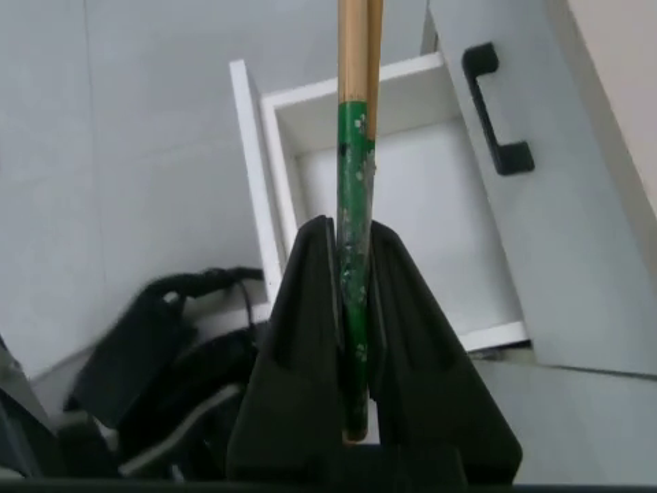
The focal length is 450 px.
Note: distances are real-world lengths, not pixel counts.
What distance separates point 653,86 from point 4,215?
139.0 centimetres

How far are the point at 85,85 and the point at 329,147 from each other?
0.933 meters

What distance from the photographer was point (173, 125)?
112.0 cm

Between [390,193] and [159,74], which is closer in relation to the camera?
[390,193]

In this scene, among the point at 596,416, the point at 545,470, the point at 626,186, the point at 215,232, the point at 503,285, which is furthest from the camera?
the point at 215,232

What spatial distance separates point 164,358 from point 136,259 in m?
0.414

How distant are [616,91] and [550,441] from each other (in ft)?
0.968

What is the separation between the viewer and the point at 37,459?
0.267 metres

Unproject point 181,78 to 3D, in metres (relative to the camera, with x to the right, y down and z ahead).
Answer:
(-0.380, -0.434, 1.141)

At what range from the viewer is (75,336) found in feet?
3.483

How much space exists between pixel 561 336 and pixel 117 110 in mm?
1182

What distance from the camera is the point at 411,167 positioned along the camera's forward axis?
0.631 m

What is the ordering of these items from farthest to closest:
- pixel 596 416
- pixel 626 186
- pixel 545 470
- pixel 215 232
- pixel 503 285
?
1. pixel 215 232
2. pixel 503 285
3. pixel 545 470
4. pixel 596 416
5. pixel 626 186

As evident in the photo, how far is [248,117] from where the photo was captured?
19.16 inches

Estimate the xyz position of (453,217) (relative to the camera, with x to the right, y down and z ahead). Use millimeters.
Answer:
(168, -40, 610)

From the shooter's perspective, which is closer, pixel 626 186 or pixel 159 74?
pixel 626 186

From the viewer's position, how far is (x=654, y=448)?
232 millimetres

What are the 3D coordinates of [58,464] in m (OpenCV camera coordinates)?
(-0.179, 0.144, 0.289)

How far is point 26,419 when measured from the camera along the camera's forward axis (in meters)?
0.280

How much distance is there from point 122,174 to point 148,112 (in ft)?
0.569

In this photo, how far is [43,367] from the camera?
3.472 ft

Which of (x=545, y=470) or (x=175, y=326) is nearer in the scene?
(x=545, y=470)

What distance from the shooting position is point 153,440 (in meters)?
0.758
